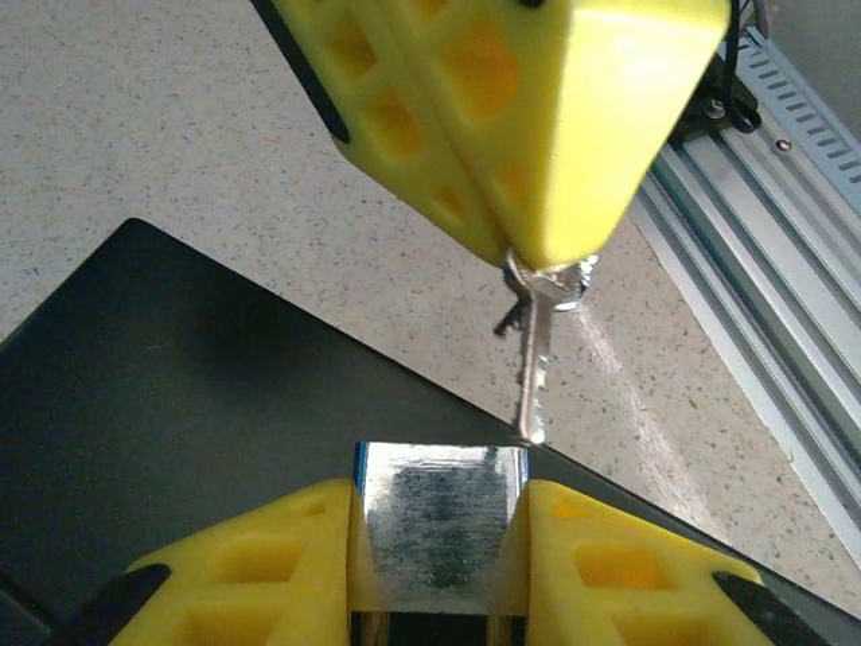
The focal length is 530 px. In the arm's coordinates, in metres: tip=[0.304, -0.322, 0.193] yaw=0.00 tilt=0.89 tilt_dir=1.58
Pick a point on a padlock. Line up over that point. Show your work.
Padlock: pixel (443, 502)
Where the gripper would land: (437, 514)
Error right in the image ≈ 0.001 m
Error up in the image ≈ 0.001 m
Image right, in the arm's axes = (cos(yaw), sin(yaw)) = (cos(0.00), sin(0.00)) = (1.000, 0.000)
Image up, in the arm's axes = (-sin(yaw), cos(yaw)) = (0.000, 1.000)
Move = error right × image right + error up × image up = 0.001 × (1.000, 0.000) + 0.001 × (0.000, 1.000) = (0.001, 0.001) m
Target = tip + move = (0.304, -0.322) + (0.001, 0.001) = (0.305, -0.321) m
Length of the move = √(0.001² + 0.001²) = 0.001 m
Lined up before moving (within 0.02 m)? 0.001 < 0.02, so yes
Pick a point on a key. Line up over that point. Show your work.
Key: pixel (534, 365)
Where the gripper would land: (437, 514)
Error right in the image ≈ 0.014 m
Error up in the image ≈ 0.018 m
Image right, in the arm's axes = (cos(yaw), sin(yaw)) = (cos(0.00), sin(0.00)) = (1.000, 0.000)
Image up, in the arm's axes = (-sin(yaw), cos(yaw)) = (0.000, 1.000)
Move = error right × image right + error up × image up = 0.014 × (1.000, 0.000) + 0.018 × (0.000, 1.000) = (0.014, 0.018) m
Target = tip + move = (0.304, -0.322) + (0.014, 0.018) = (0.318, -0.304) m
Length of the move = √(0.014² + 0.018²) = 0.023 m
Lined up before moving (within 0.02 m)? 0.023 ≥ 0.02, so no
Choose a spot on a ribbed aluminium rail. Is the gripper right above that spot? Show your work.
Ribbed aluminium rail: pixel (780, 310)
Where the gripper would land: (437, 514)
Error right in the image ≈ 0.201 m
Error up in the image ≈ 0.128 m
Image right, in the arm's axes = (cos(yaw), sin(yaw)) = (cos(0.00), sin(0.00)) = (1.000, 0.000)
Image up, in the arm's axes = (-sin(yaw), cos(yaw)) = (0.000, 1.000)
Move = error right × image right + error up × image up = 0.201 × (1.000, 0.000) + 0.128 × (0.000, 1.000) = (0.201, 0.128) m
Target = tip + move = (0.304, -0.322) + (0.201, 0.128) = (0.505, -0.194) m
Length of the move = √(0.201² + 0.128²) = 0.238 m
Lined up (within 0.02 m)? 0.238 ≥ 0.02, so no
